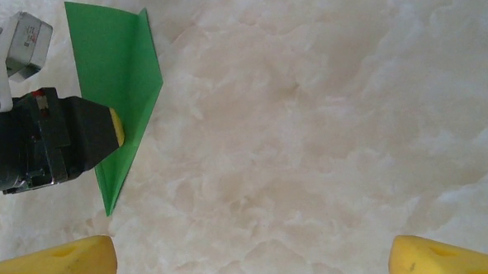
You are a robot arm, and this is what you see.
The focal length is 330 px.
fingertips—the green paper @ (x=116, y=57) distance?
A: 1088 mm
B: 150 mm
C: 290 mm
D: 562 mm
C: 290 mm
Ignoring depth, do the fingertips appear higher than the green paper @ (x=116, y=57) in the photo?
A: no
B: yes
A: no
